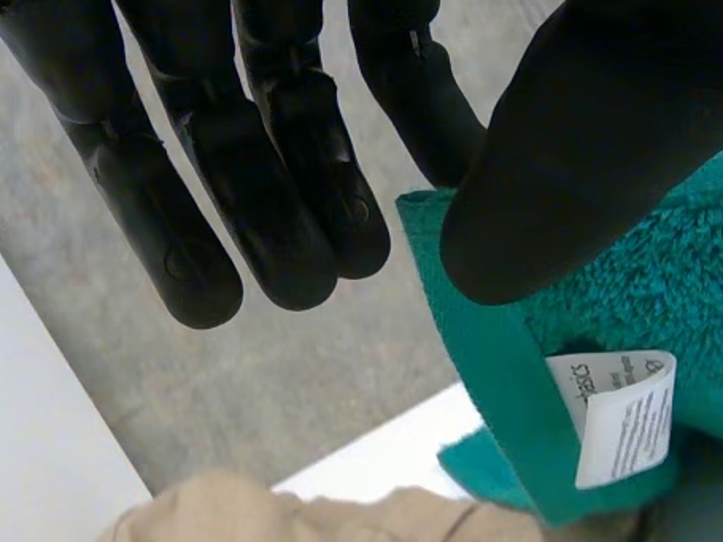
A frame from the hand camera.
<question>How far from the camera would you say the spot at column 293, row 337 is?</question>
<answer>62.1cm</answer>
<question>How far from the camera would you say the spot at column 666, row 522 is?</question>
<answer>24.9cm</answer>
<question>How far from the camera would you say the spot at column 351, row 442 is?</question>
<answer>62.5cm</answer>
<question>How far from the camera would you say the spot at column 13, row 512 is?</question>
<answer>40.4cm</answer>
